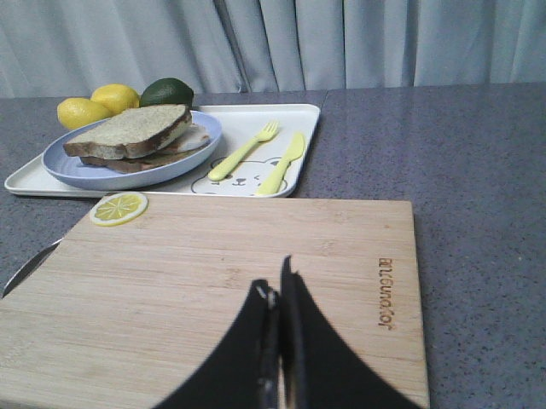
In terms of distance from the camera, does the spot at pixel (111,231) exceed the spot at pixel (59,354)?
yes
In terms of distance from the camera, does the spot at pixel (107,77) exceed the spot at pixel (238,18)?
yes
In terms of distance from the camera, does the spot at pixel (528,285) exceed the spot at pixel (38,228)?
no
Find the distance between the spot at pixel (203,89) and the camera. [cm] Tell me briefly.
Roughly 80.1 cm from the viewpoint.
